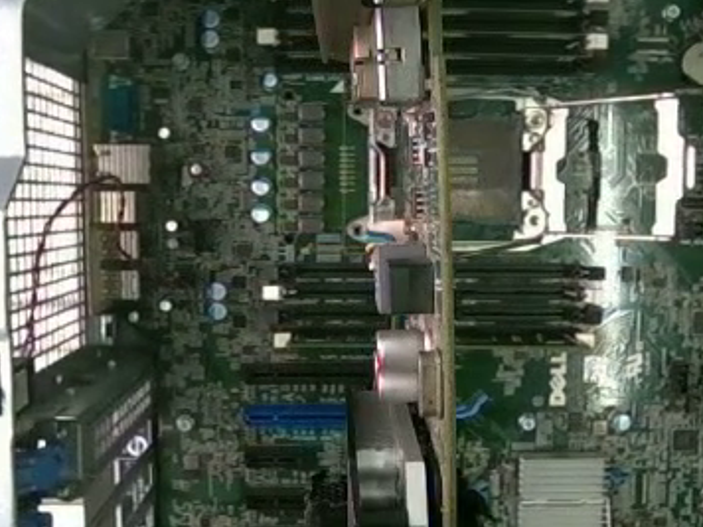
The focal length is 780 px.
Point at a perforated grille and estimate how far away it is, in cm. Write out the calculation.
Pixel: (42, 263)
Endpoints: (43, 65), (48, 363)
Size in pixels = sqrt((48 - 43)^2 + (363 - 65)^2) = 298 px
Actual size ≈ 11.0 cm
Depth = focal length * actual size / size in pixels = 780 * 11.0 / 298 = 28.8 cm
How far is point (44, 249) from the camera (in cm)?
28.1
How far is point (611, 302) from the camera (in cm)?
37.0
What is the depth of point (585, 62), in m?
0.356
